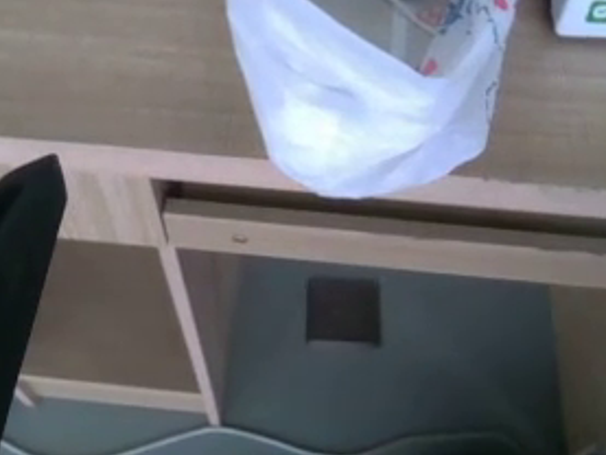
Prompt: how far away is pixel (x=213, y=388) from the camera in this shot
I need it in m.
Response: Around 0.876 metres

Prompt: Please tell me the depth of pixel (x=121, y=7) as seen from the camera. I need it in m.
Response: Around 0.459 metres

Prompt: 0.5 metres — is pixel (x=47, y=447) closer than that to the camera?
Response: No

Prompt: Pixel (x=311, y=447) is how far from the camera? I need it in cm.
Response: Around 99.6 centimetres

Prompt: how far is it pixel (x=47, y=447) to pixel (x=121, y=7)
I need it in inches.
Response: Around 28.5 inches

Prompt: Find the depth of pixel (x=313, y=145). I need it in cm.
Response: Around 34.2 centimetres

